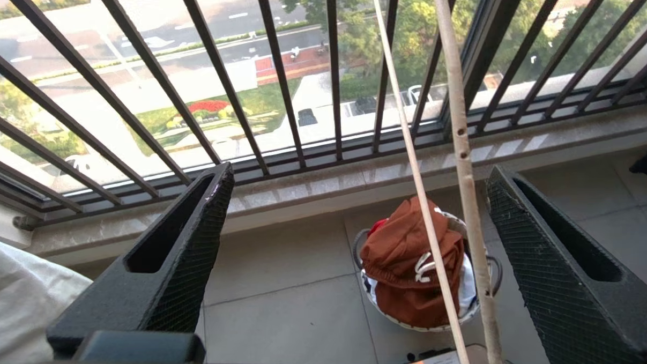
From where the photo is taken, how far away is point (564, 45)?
3.119ft

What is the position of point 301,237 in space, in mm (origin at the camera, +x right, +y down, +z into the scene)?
(-89, 231, 1442)

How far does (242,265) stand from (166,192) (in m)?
0.424

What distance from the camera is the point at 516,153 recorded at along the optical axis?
49.39 inches

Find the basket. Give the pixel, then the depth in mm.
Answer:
[469,313], 964 mm

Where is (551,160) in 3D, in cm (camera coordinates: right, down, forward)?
(94.9, -9.1, 141.9)

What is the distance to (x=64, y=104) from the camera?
30.29 inches

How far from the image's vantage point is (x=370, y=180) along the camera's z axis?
1.251m

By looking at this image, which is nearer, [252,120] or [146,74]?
[146,74]

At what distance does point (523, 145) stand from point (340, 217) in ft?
2.474

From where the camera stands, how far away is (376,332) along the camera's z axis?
1.293 meters

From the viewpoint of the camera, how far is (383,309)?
944mm

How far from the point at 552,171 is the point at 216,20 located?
1.491 meters

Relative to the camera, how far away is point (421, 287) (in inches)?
35.66

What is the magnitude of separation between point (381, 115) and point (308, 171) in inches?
13.33

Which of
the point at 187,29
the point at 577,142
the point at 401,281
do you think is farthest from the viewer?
the point at 577,142

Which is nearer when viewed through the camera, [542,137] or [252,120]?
[252,120]

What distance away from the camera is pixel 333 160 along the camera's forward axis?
1.218m

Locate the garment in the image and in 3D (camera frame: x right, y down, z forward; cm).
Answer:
(404, 259), at (21.7, 20.5, 91.6)
